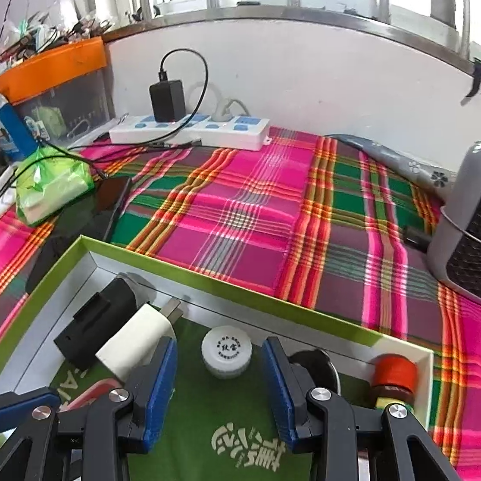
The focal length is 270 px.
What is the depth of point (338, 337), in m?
0.134
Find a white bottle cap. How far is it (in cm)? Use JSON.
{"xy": [226, 347], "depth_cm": 13.7}
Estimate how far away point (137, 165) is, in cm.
32.1
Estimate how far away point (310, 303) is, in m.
0.177
